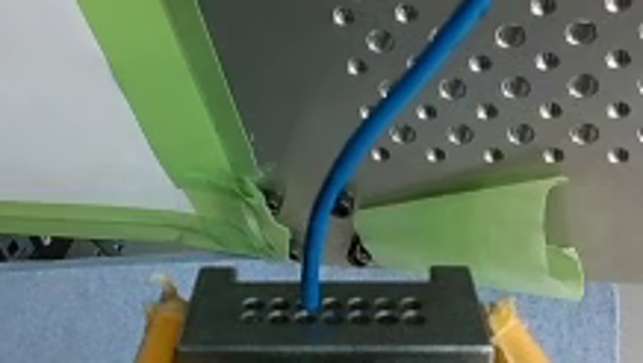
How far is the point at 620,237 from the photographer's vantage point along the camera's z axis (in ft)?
1.066

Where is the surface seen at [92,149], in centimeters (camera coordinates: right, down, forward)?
(-9.5, -1.3, 36.9)

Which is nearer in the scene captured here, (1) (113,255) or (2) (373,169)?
(2) (373,169)

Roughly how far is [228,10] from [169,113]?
6.0 cm

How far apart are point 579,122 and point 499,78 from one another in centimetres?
3.0

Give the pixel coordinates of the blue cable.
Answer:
(381, 110)

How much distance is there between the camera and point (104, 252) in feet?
1.415

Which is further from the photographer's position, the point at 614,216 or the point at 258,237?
the point at 258,237

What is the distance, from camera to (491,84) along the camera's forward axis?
0.288 meters

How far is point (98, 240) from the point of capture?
429mm

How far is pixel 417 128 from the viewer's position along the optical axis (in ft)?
1.019

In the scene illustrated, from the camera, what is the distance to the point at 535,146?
303 mm

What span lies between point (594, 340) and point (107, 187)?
22.3 centimetres

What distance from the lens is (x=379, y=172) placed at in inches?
13.08

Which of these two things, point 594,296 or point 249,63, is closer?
point 249,63

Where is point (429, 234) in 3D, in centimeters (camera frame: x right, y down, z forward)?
(4.2, 2.1, 34.5)

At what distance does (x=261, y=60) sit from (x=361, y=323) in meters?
0.198

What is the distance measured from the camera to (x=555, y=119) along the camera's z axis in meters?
0.291
